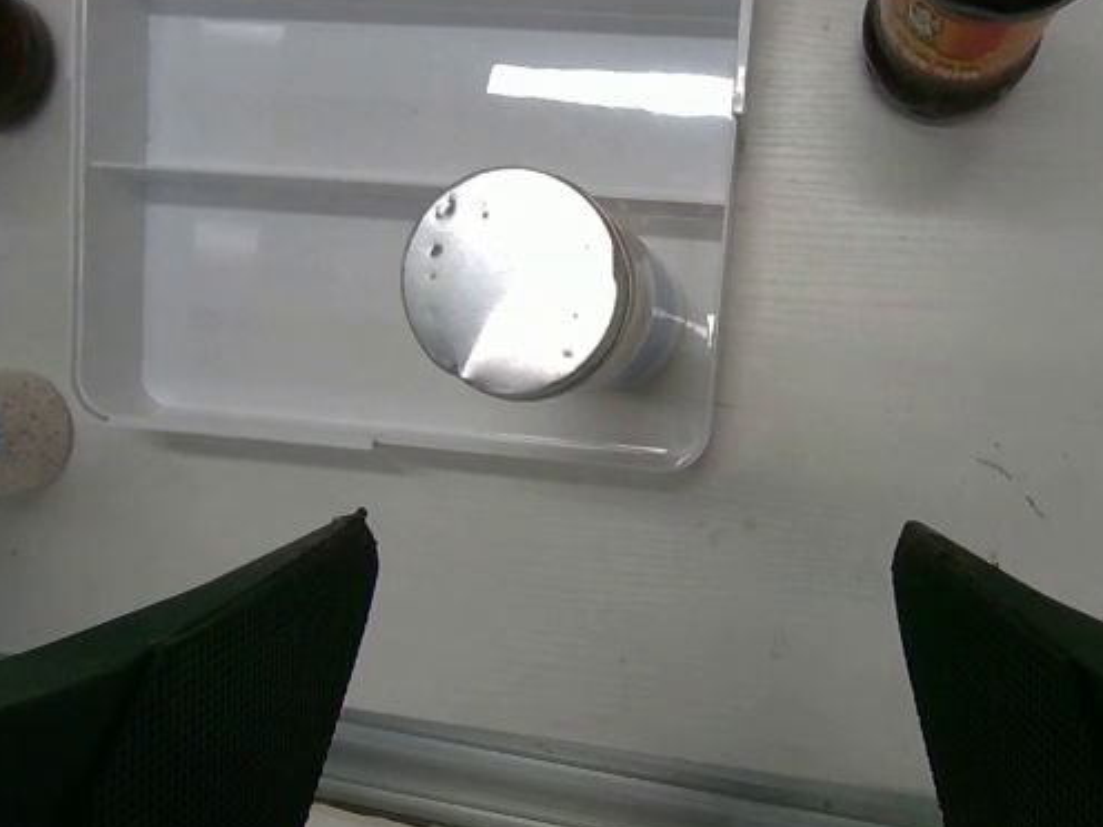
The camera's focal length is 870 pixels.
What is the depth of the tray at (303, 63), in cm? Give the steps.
Physical size ≈ 26.7 cm
Edge pixels: (78, 168), (729, 184)
Size in pixels = √((729 - 78)² + (184 - 168)²) = 651 px
Distance = focal length · physical size / size in pixels = 870 · 26.7 / 651 = 35.7 cm
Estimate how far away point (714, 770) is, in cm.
38.0
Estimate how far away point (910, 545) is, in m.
0.142
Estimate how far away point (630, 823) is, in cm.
39.1
